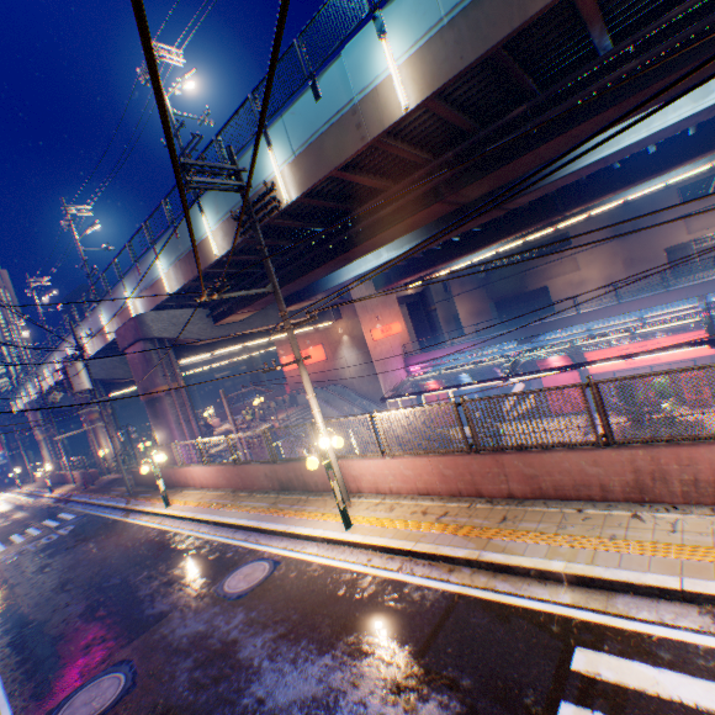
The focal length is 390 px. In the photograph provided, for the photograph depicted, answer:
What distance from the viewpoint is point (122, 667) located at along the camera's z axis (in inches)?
287

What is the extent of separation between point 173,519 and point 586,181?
95.1 ft

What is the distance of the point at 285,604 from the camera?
25.0ft

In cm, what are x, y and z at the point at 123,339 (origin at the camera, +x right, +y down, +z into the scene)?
(-1388, -108, 2326)

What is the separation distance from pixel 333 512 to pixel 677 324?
15.5 m

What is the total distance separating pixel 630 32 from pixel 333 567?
14.4 meters

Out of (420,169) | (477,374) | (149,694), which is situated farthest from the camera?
(477,374)

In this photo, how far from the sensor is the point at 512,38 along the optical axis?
905 centimetres

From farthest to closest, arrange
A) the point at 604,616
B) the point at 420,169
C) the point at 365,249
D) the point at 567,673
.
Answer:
1. the point at 365,249
2. the point at 420,169
3. the point at 604,616
4. the point at 567,673

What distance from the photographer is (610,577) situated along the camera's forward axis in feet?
18.0

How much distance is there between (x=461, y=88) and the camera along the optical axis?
1032 cm

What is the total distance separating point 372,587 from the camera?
23.9 ft

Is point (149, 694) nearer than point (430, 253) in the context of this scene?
Yes

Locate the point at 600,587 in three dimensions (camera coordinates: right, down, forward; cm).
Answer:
(340, 321, 559)

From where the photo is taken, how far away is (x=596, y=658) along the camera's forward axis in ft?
15.3

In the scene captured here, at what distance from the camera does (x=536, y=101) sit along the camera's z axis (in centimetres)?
1091

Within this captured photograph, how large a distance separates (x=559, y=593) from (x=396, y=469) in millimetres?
4792

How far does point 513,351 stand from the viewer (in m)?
30.8

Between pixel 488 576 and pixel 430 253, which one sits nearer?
pixel 488 576

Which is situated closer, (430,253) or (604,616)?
(604,616)

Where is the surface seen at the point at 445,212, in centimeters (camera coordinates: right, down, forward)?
(345, -570, 1545)

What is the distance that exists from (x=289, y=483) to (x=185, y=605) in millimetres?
4977

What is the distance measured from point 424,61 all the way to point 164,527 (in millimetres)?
16952
